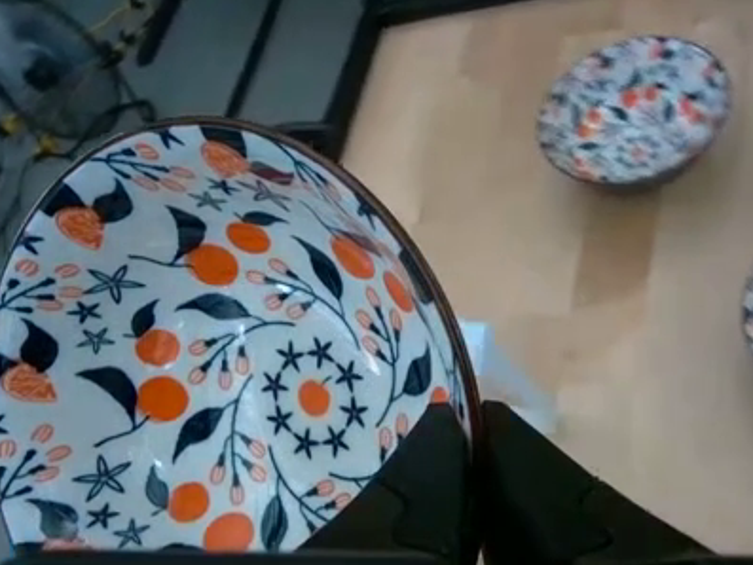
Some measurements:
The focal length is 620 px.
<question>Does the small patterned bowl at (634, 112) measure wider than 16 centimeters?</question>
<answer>No.</answer>
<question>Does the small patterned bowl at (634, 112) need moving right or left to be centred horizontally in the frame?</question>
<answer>Left.</answer>
